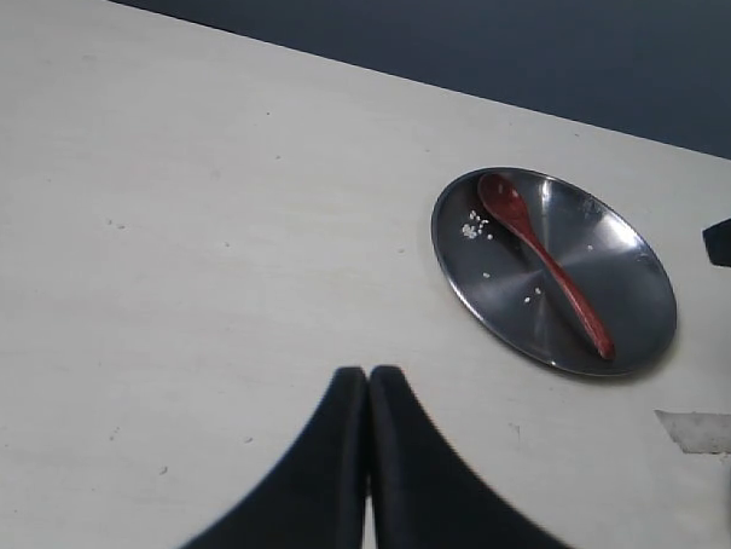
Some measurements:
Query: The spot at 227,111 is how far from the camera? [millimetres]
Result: Maybe 476 mm.
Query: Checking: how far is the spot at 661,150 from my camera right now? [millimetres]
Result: The depth is 630 mm.
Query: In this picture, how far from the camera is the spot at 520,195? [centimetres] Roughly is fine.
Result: Maybe 49 cm.
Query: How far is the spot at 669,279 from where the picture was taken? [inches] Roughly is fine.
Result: Maybe 19 in.
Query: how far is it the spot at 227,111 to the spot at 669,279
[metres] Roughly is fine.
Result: roughly 0.38 m
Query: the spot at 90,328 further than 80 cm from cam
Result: no
